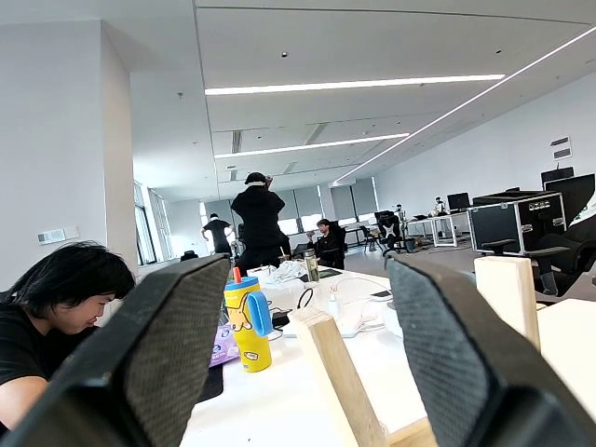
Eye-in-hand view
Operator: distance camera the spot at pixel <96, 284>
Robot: 831 millimetres
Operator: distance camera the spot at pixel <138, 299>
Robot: 65 millimetres
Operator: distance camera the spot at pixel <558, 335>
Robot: 522 millimetres
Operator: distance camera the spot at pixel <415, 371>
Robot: 78 millimetres
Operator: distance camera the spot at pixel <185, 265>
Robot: 76 millimetres
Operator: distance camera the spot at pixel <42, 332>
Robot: 785 millimetres
